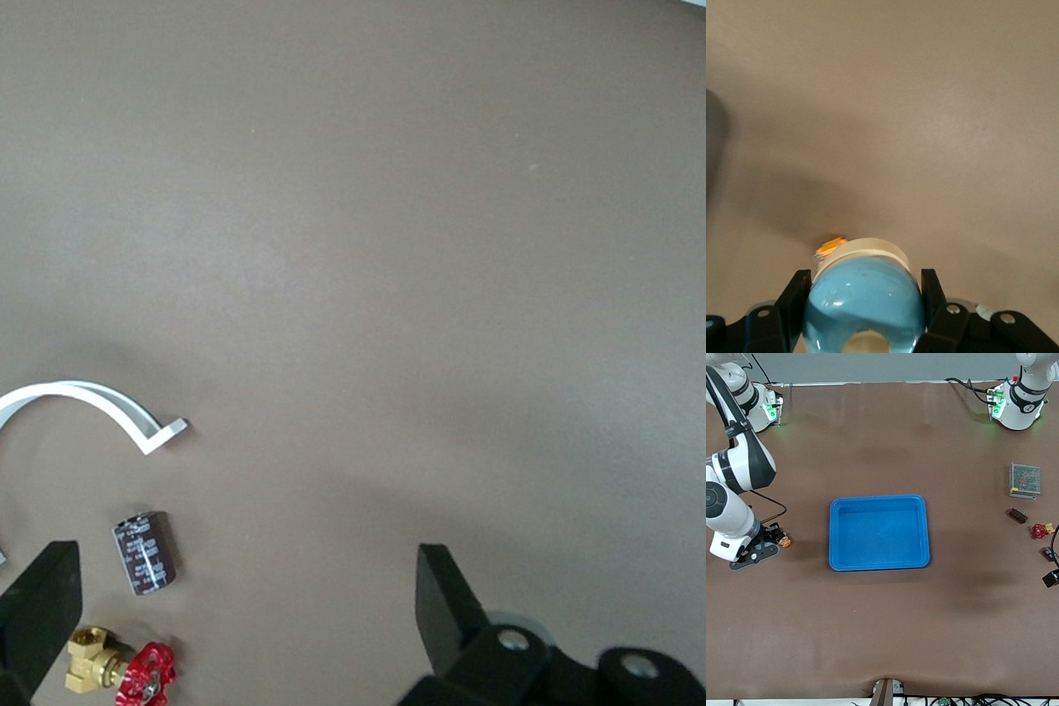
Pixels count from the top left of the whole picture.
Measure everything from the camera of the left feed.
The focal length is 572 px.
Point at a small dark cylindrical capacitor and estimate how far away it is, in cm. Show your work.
Location: (143, 553)
Edges: (137, 515), (153, 592)
Size in pixels = √((153 - 137)² + (592 - 515)²) = 79 px
True size ≈ 5.0 cm
Distance from the camera = focal length × true size / size in pixels = 572 × 5.0 / 79 = 36.2 cm
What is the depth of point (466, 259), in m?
0.353
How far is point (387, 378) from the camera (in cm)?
36.4
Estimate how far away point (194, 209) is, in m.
0.380
